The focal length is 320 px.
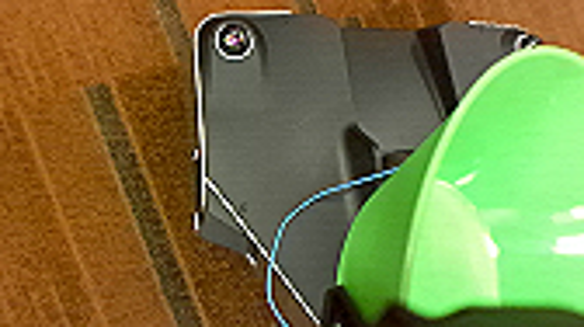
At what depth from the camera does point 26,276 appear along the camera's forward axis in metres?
0.621

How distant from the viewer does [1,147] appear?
0.632 m

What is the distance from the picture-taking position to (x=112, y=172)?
0.672 m

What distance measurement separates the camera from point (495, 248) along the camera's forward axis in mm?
174

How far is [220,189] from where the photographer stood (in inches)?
15.74

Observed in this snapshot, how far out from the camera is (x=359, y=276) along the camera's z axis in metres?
0.140

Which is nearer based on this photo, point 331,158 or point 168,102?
point 331,158

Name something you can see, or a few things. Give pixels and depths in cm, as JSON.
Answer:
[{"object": "green bowl", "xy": [488, 200], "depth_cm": 17.2}]

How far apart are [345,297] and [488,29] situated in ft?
2.070

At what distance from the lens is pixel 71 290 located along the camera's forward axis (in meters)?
0.637

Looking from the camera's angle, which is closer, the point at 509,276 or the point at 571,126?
the point at 571,126

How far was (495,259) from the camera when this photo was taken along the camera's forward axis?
0.570 feet

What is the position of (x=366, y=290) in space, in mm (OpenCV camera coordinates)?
(31, 53, 131)

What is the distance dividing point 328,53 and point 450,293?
38.8 cm

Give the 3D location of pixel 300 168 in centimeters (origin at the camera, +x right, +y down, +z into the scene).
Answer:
(1.2, 0.7, 42.4)

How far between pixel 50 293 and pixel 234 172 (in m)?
0.526

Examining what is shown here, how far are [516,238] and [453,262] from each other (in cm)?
3.8

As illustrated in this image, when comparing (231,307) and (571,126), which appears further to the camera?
(231,307)
